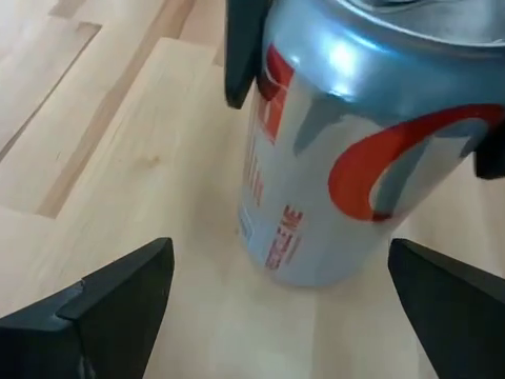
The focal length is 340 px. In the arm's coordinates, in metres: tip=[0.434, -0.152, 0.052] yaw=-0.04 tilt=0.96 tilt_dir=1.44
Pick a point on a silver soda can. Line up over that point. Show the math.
Silver soda can: pixel (390, 80)
Spot straight below the gripper: (259, 302)
Offset right in the picture: about 0.012 m
Offset up in the picture: about 0.015 m
Picture right, in the arm's axes = (cos(yaw), sin(yaw)) = (cos(-0.04), sin(-0.04)) = (0.999, -0.040)
Picture up, in the arm's axes = (-sin(yaw), cos(yaw)) = (0.040, 0.999)
Move = offset right * picture right + offset up * picture up = 0.012 * (0.999, -0.040) + 0.015 * (0.040, 0.999) = (0.013, 0.015) m
New position = tip + move = (0.434, -0.152) + (0.013, 0.015) = (0.447, -0.137) m
Length of the move = sqrt(0.013^2 + 0.015^2) = 0.01985 m
Lined up before the move (within 0.02 m)? 0.01985 < 0.02, so yes
